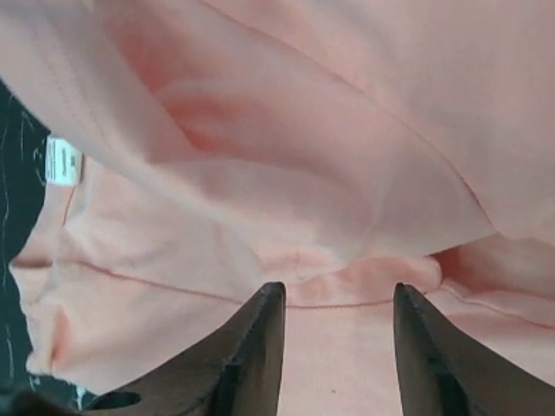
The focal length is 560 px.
<question>how far are the fingertips from the cloth at (516,111)? Answer in a sentence.</question>
<answer>Distance is 8.0 cm.</answer>
<question>Horizontal alignment with the small white label requires moving which way, left or right? Tell me briefly.</question>
<answer>Left, no doubt.</answer>
